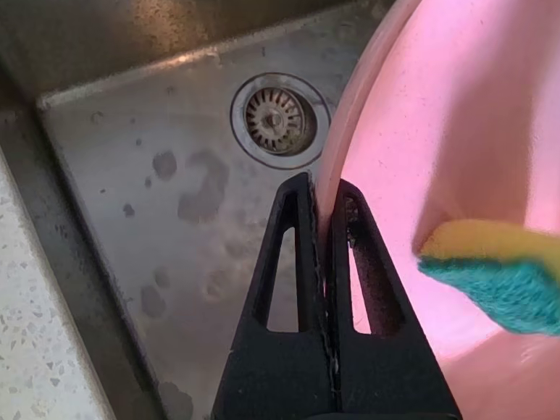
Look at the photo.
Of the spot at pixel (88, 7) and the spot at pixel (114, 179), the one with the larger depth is the spot at pixel (114, 179).
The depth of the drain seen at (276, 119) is 0.531 m.
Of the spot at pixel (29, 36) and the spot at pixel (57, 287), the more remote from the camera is the spot at pixel (29, 36).
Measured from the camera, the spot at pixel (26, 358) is 0.235 m away.
